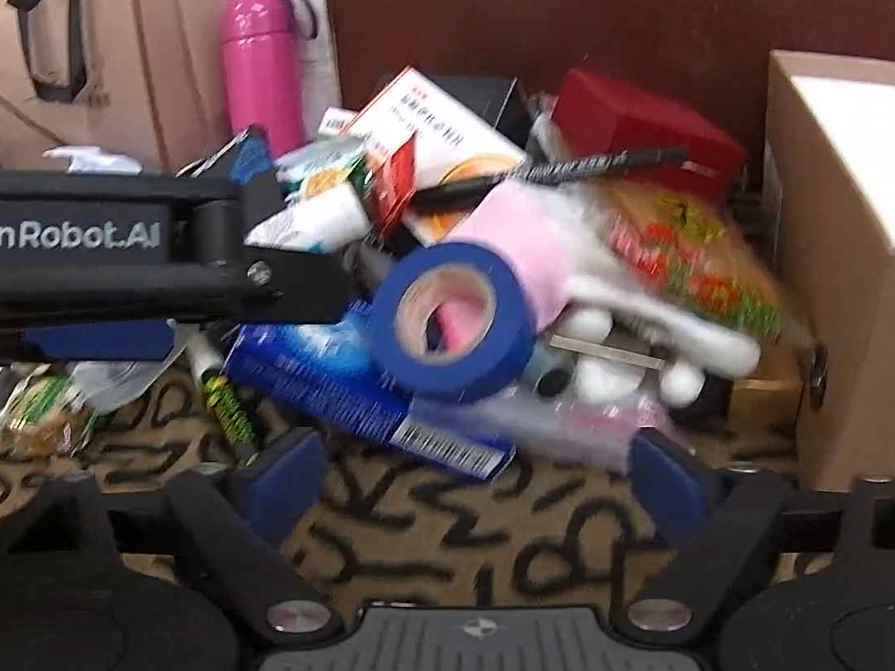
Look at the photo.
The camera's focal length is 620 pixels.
Operator: The pink bottle near column 259, row 29 or the blue tape roll near column 438, row 274: which one is nearer the camera?
Options: the pink bottle | the blue tape roll
Robot: the blue tape roll
Operator: narrower than 100 millimetres, the blue tape roll near column 438, row 274?
Options: Yes | No
Robot: Yes
Operator: distance from camera to the patterned cloth near column 552, row 534?
Options: 204 millimetres | 335 millimetres
Robot: 204 millimetres
